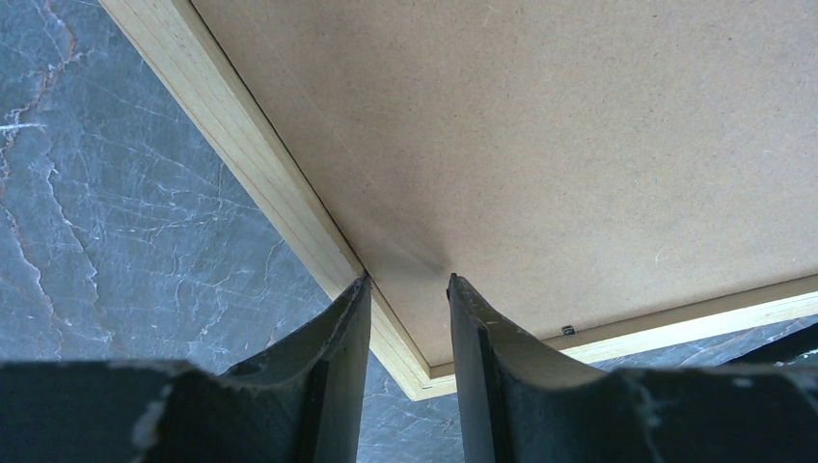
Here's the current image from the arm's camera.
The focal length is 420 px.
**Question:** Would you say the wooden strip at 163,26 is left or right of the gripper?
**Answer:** Left

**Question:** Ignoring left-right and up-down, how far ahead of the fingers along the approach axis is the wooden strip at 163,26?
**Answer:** 0.018 metres

